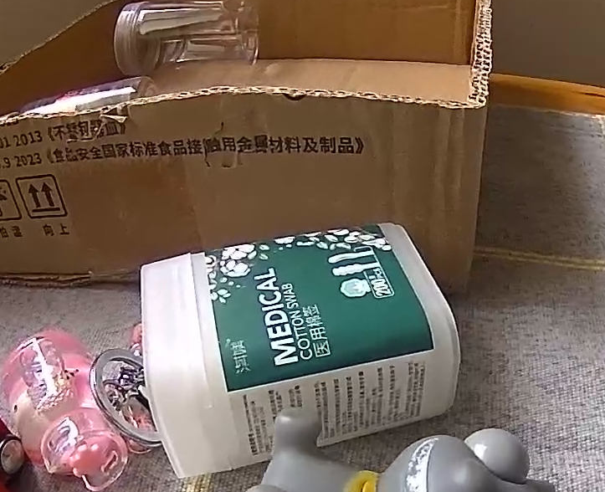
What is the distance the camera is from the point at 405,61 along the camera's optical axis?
0.408 metres

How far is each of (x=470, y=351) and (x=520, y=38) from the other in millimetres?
1214

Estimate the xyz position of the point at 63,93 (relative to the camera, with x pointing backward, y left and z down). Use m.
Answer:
(-0.360, 0.149, -0.099)

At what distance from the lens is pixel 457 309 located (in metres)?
0.219

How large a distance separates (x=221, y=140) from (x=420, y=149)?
0.209 feet

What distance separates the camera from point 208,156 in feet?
0.677

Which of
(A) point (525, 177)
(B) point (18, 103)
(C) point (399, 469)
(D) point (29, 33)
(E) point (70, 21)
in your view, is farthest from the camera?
(E) point (70, 21)

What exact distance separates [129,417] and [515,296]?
0.142 metres

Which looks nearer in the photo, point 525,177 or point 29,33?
point 525,177

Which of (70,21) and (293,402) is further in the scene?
(70,21)

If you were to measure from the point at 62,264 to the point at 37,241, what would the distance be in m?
0.015

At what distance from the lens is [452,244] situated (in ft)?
0.674

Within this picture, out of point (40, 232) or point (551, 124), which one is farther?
point (551, 124)

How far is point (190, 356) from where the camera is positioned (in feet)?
0.503

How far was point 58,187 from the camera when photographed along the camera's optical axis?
22.6 cm

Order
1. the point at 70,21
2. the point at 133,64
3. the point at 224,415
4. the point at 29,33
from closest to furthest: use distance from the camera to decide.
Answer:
the point at 224,415 < the point at 133,64 < the point at 29,33 < the point at 70,21

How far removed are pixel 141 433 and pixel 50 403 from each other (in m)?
0.028

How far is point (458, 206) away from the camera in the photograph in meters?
0.196

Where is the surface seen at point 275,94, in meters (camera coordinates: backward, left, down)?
(-0.188, 0.009, -0.046)

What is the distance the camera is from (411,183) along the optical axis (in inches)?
7.68

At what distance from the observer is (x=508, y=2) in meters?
1.204

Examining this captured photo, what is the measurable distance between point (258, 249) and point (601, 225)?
162 millimetres

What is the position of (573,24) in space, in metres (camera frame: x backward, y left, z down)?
(-1.181, -0.542, -0.495)
